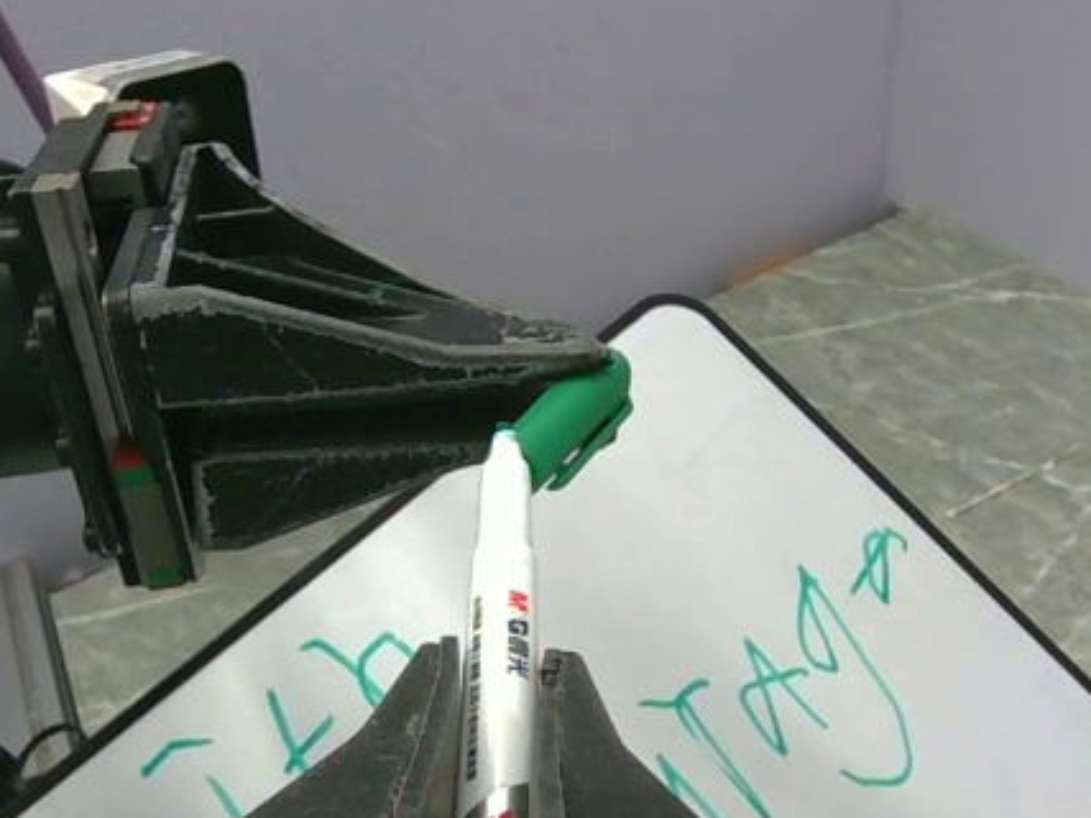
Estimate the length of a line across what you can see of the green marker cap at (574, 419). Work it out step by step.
Physical span ≈ 1.5 cm
Endpoints: (546, 388), (602, 448)
Span in the image = √((602 - 546)² + (448 - 388)²) = 82 px
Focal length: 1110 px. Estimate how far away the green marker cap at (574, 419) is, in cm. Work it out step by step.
Depth = focal length × physical span / span in the image = 1110 × 1.5 / 82 = 20.3 cm
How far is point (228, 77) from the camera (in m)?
0.296
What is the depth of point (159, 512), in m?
0.207
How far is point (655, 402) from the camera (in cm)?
46.5
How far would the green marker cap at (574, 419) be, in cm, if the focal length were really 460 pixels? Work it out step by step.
Depth = focal length × physical span / span in the image = 460 × 1.5 / 82 = 8.4 cm
